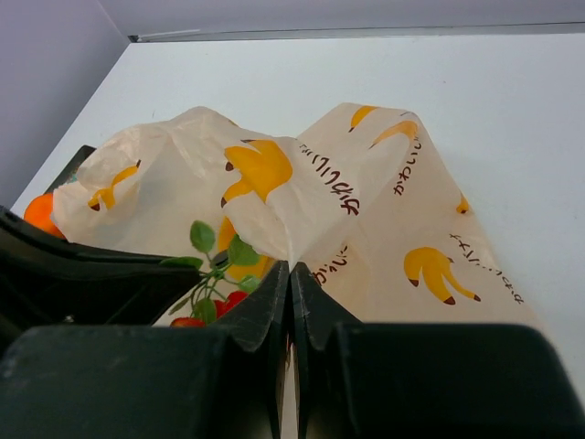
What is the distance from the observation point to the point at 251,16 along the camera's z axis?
654mm

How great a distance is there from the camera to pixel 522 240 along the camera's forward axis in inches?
13.69

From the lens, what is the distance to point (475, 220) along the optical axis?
353 mm

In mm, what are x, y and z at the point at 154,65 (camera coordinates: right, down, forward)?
(-262, -296, 693)

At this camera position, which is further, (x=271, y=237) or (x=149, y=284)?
(x=149, y=284)

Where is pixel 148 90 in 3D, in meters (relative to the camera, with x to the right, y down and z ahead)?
(-0.258, -0.235, 0.657)

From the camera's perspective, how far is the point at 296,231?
0.471 feet

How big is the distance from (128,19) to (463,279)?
0.83 m

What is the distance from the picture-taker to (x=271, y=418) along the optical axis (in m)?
0.07

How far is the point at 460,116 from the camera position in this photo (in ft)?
1.43

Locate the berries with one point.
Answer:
(218,304)

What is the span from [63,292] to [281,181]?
12.4cm

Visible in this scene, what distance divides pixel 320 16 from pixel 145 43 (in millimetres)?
382

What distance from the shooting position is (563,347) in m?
0.30

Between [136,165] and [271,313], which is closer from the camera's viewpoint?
[271,313]

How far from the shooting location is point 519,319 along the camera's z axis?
0.30 meters

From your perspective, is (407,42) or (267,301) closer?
(267,301)

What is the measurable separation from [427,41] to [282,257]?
1.642 feet
